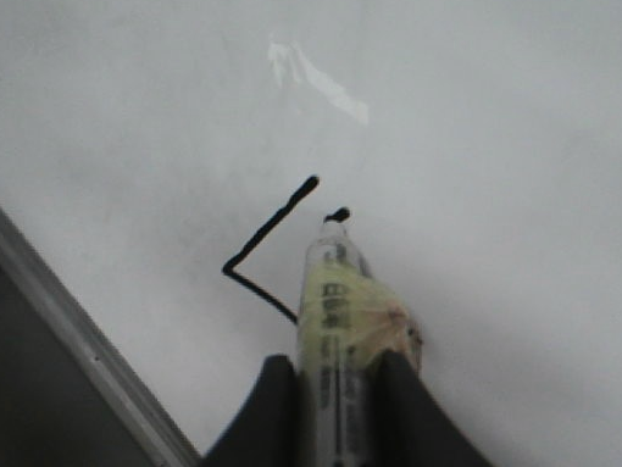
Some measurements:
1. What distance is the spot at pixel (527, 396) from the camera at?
6.3 in
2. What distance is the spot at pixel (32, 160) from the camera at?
10.9 in
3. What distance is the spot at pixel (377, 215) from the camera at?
7.2 in
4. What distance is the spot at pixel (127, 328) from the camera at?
9.7 in
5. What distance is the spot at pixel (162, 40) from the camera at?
9.0 in
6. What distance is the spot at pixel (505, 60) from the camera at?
6.3 in
